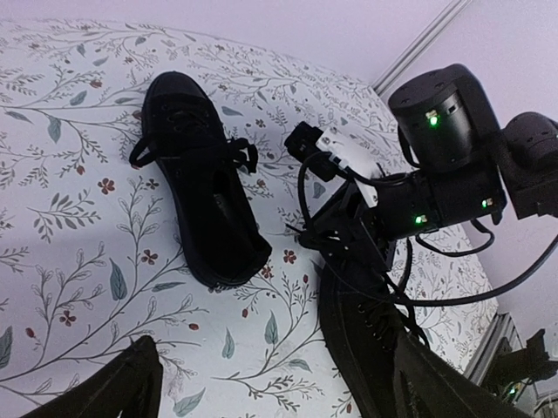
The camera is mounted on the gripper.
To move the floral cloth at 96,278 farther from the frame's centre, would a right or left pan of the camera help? Right.
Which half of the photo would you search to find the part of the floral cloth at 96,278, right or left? Left.
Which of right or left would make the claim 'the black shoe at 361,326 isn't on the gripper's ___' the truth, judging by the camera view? Left.
